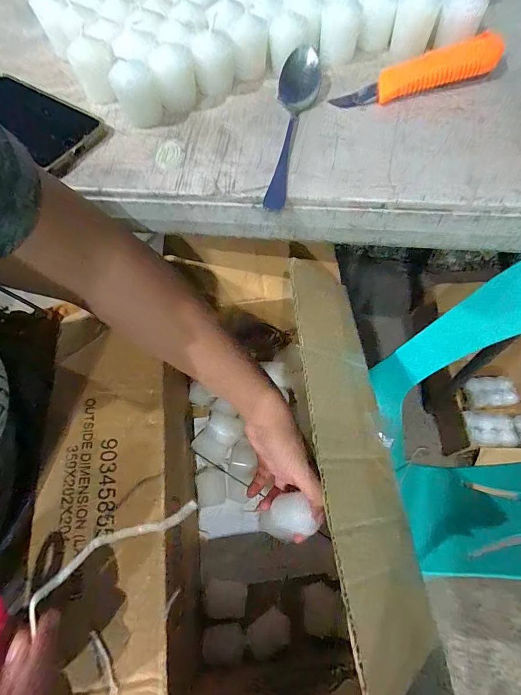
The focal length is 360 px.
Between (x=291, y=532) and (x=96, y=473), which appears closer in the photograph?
(x=96, y=473)

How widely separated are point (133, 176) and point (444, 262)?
3.503ft

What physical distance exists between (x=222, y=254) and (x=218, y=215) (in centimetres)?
8.1

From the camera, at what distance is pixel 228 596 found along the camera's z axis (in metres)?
0.43

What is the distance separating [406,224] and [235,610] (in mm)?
447

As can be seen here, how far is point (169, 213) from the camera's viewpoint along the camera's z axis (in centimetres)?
31.8

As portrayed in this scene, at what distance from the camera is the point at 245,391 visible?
334 millimetres

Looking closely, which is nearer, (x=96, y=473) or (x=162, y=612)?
(x=162, y=612)

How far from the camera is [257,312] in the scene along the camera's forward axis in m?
0.41

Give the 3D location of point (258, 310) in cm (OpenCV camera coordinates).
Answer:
(-0.2, -4.1, 40.9)

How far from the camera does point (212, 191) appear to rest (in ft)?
0.99

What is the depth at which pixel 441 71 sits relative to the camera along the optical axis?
1.115 ft

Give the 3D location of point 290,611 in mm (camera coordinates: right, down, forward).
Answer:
(35, 304, 415)

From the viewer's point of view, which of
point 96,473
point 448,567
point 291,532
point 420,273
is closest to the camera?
point 96,473

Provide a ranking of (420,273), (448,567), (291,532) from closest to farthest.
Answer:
(291,532) → (448,567) → (420,273)

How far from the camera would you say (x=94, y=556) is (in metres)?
0.28

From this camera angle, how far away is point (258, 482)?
0.39 metres

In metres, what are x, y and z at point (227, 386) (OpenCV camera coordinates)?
(-0.030, 0.037, 0.339)

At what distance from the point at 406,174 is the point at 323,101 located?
11.7 cm

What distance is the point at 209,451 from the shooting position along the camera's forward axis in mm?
489

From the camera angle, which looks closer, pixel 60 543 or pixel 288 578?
pixel 60 543

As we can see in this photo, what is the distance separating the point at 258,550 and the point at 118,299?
35.3cm

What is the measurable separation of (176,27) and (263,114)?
0.354ft
